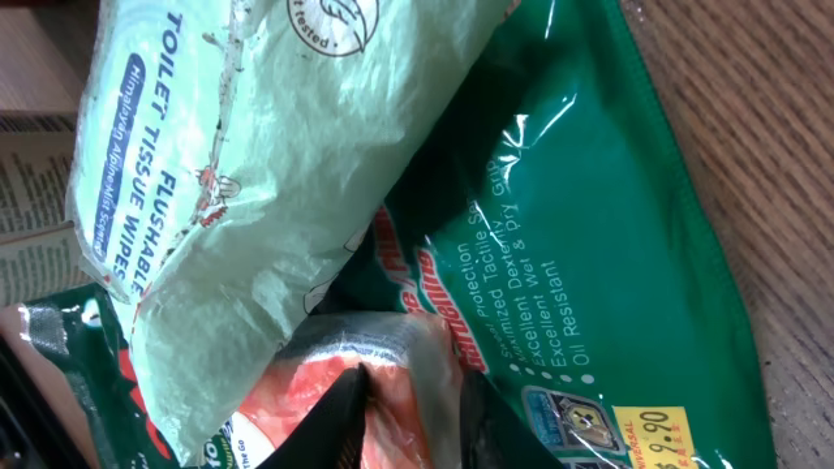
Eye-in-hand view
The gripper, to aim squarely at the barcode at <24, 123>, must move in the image up.
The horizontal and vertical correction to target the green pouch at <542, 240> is 2.5 centimetres to the right and 3.6 centimetres up.
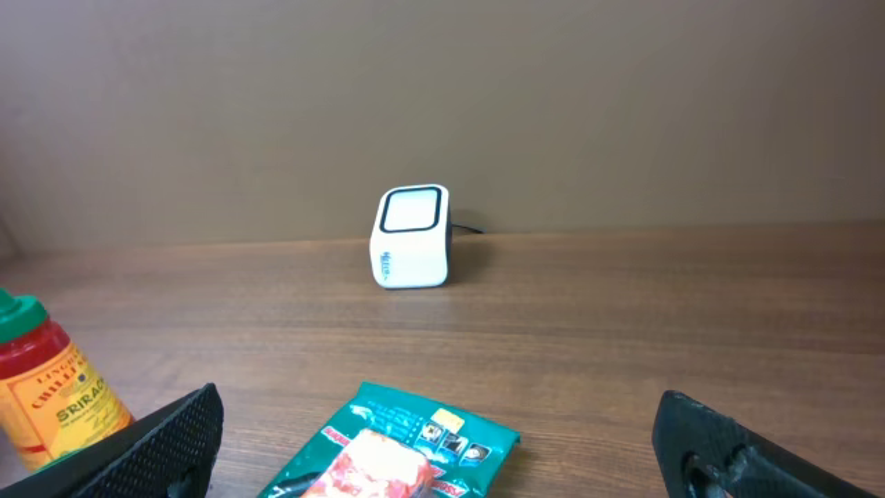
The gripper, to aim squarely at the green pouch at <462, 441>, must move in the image down.
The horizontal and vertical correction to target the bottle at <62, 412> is 22.9 centimetres to the left and 13.2 centimetres down.
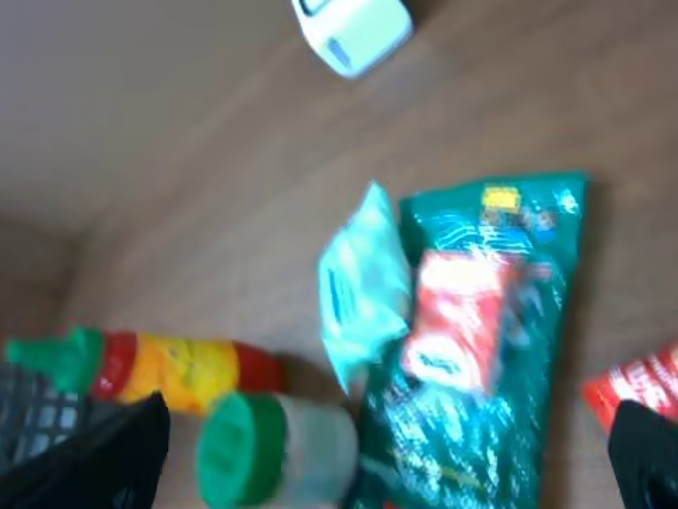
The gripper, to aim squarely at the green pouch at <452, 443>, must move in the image down.
